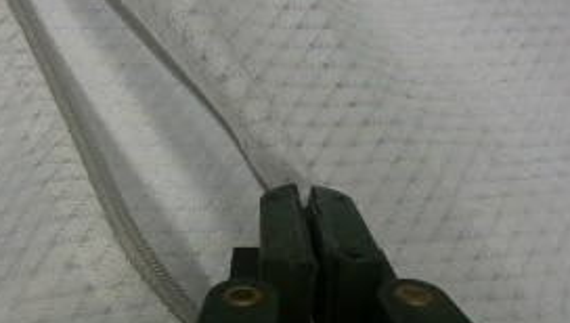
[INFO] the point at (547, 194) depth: 17.1 cm
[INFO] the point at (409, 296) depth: 7.2 cm
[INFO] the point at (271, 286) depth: 7.4 cm
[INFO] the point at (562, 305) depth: 15.8 cm
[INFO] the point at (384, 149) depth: 16.5 cm
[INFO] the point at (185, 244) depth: 14.5 cm
